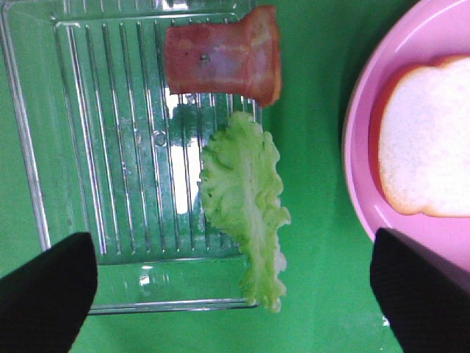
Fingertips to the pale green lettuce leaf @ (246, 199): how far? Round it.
12 cm
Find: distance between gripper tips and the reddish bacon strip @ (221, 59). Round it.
15 cm
